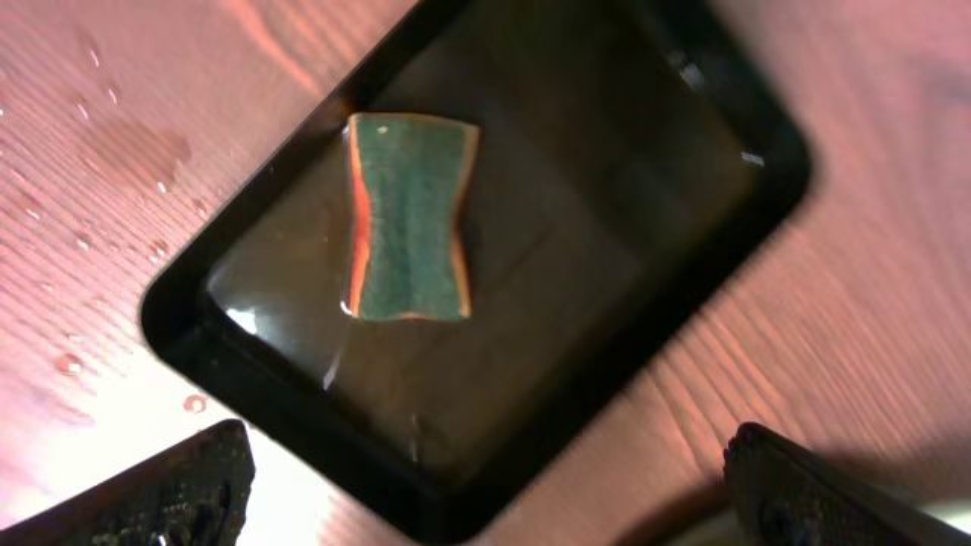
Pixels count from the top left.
In a list sorted by decreasing x-coordinate, would an object exactly at the image centre come after or before the small rectangular tray at 666,288?
After.

The small rectangular tray at 666,288 never gets reached by a sideways scan starting at the image centre if the scan goes which way, left or right?
Left.

